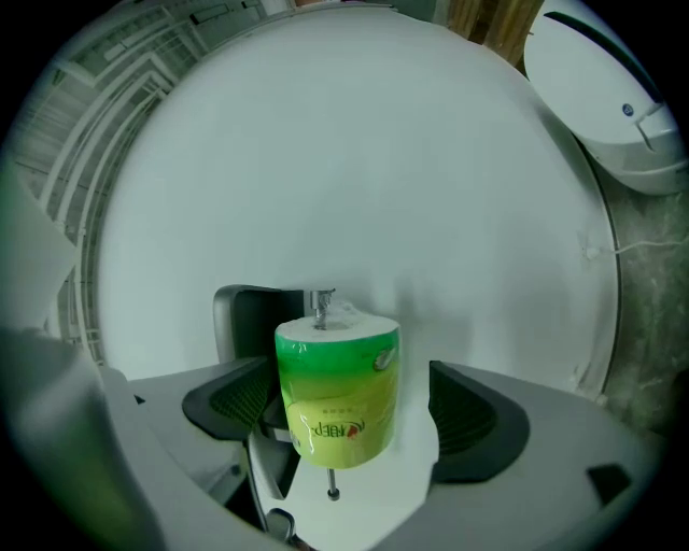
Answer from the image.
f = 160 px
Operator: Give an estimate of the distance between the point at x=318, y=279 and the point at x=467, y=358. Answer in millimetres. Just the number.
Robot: 231
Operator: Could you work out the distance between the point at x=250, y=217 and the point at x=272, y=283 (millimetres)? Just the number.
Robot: 104
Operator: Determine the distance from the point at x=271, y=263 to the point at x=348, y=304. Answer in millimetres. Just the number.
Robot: 113
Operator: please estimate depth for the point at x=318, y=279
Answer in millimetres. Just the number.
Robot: 198
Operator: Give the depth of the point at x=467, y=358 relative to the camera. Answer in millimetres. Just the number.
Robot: 179
